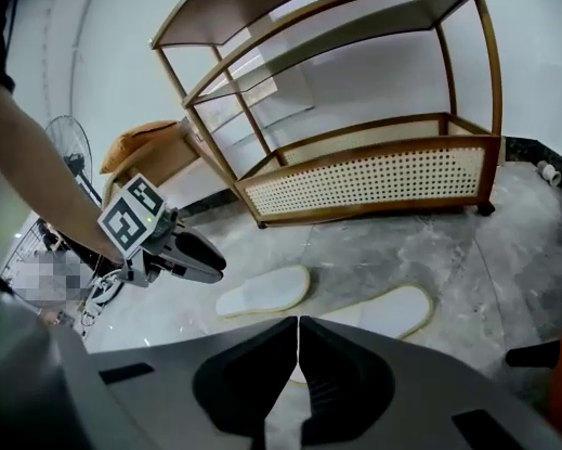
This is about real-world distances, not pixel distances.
The straight-line distance between pixel [223, 112] and pixel [362, 129] is 0.562 meters.
Between pixel [204, 290] and pixel [356, 306], the greater distance from the camera belongs to pixel [204, 290].
The estimated distance from pixel [312, 207] to pixel [397, 193] is 0.211 meters.
Relative to the camera, pixel [362, 129] sits at a depth of 0.469 meters.
The camera's distance to pixel [223, 112] comes out to 0.630 meters.
In this photo, of pixel [312, 207] and pixel [217, 253], the more distant one is pixel [312, 207].
